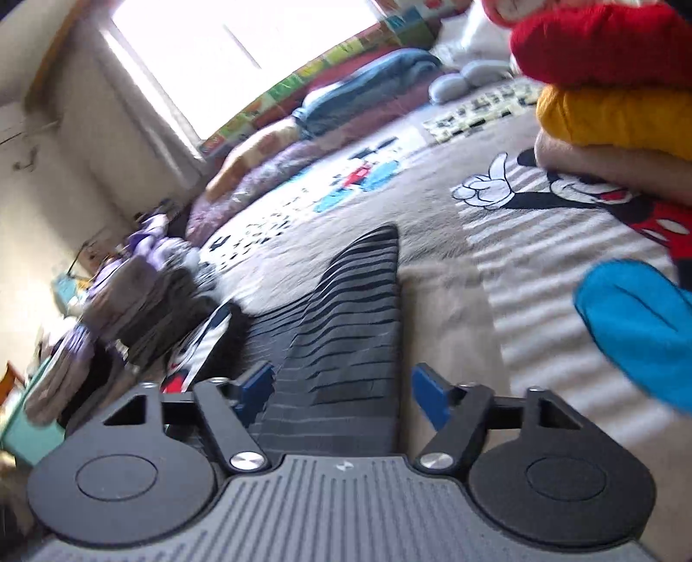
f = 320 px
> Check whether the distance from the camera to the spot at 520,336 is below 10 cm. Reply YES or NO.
NO
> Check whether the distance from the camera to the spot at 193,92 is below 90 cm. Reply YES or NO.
NO
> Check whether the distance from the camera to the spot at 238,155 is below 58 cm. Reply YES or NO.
NO
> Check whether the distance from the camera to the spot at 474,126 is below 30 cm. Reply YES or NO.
NO
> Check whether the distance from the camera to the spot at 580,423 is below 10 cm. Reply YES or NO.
YES
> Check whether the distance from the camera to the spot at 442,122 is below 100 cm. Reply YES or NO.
YES
